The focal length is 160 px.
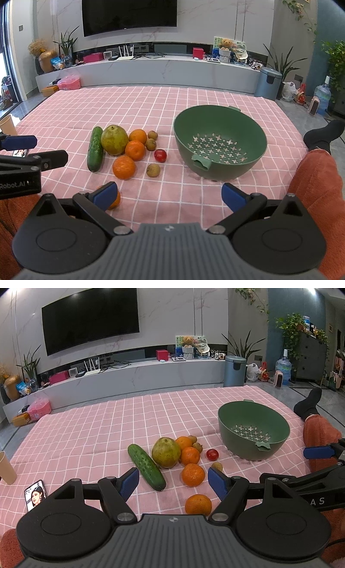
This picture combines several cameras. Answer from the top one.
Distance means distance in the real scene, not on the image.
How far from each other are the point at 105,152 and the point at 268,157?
1.352ft

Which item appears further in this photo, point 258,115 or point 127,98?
point 127,98

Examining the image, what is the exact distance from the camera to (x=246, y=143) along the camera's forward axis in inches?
13.84

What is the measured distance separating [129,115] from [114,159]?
194 millimetres

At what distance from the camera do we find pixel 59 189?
11.11 inches

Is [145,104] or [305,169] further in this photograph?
[145,104]

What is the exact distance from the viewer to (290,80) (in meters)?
1.69

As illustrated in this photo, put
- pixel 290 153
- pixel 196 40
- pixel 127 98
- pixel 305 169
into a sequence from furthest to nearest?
1. pixel 196 40
2. pixel 127 98
3. pixel 290 153
4. pixel 305 169

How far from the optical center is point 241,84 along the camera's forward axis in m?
1.65

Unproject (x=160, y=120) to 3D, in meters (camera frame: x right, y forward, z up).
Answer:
(-0.030, 0.477, 0.074)

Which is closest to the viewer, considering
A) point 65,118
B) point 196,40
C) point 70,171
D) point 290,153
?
point 70,171

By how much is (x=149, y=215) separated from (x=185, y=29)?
196.0cm

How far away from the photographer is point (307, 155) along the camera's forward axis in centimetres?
28.9

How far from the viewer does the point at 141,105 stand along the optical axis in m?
0.55

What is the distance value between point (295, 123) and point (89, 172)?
69.72 inches

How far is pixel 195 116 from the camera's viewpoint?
383 millimetres

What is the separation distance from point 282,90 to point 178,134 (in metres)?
2.06

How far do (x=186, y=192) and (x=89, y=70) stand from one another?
2064mm

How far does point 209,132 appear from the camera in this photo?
0.41 metres

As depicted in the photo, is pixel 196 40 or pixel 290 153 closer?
pixel 290 153

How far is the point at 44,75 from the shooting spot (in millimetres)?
1743

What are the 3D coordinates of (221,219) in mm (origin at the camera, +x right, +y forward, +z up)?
(89, 250, -129)

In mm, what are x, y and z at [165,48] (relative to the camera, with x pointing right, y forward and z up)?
(-69, 1740, 1208)
